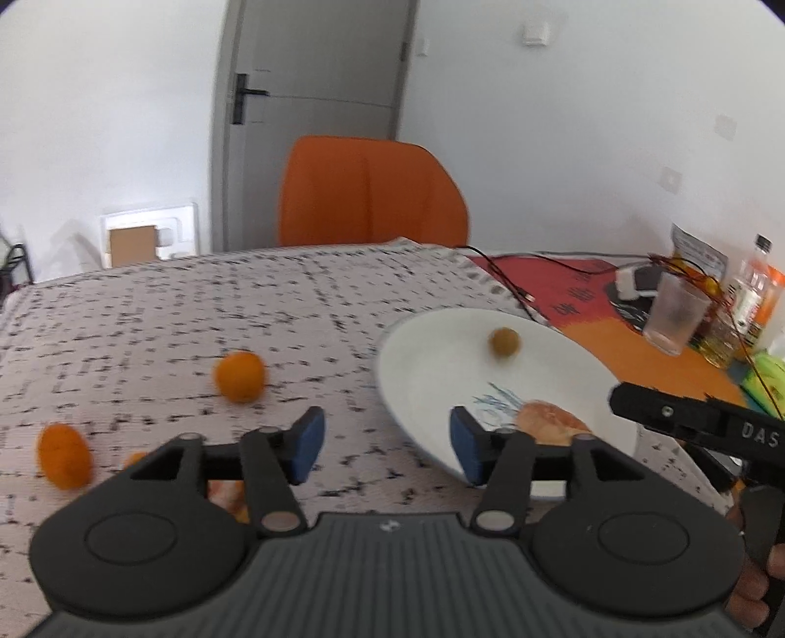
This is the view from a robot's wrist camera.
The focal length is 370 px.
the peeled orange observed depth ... 23.7 centimeters
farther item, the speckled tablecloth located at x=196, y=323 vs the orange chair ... the orange chair
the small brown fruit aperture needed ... 3.0 centimeters
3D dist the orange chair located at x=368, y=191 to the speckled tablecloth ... 58.5 centimeters
